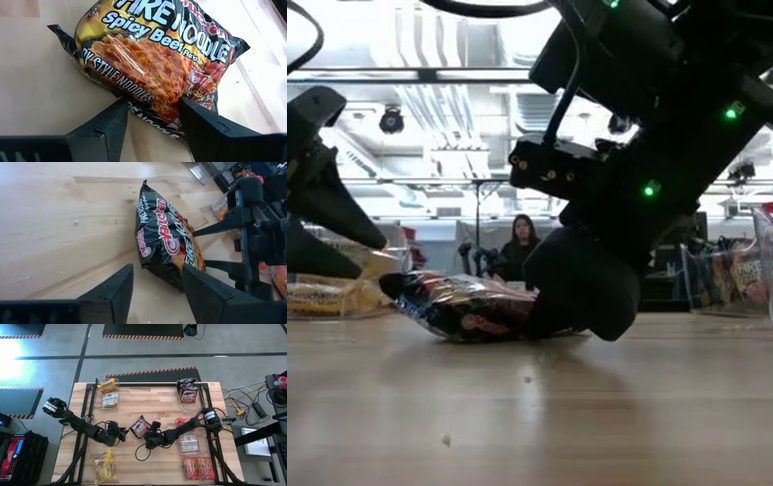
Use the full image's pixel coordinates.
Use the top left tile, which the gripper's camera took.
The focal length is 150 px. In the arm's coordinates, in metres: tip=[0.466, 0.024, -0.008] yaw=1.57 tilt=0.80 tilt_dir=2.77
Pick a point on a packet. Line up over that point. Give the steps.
Packet: at (157, 68)
Spot straight below the gripper: (156, 106)
Offset right in the image ≈ -0.012 m
Offset up in the image ≈ 0.017 m
Image right, in the arm's axes = (cos(yaw), sin(yaw)) = (cos(1.57), sin(1.57)) = (0.001, 1.000)
Image up, in the arm's axes = (-sin(yaw), cos(yaw)) = (-1.000, 0.001)
Move = offset right × image right + offset up × image up = -0.012 × (0.001, 1.000) + 0.017 × (-1.000, 0.001) = (-0.017, -0.012) m
Target = tip + move = (0.466, 0.024) + (-0.017, -0.012) = (0.449, 0.012) m
Distance to move = √((-0.017)² + (-0.012)²) = 0.021 m
Lined up to begin with (within 0.02 m)? 0.021 ≥ 0.02, so no
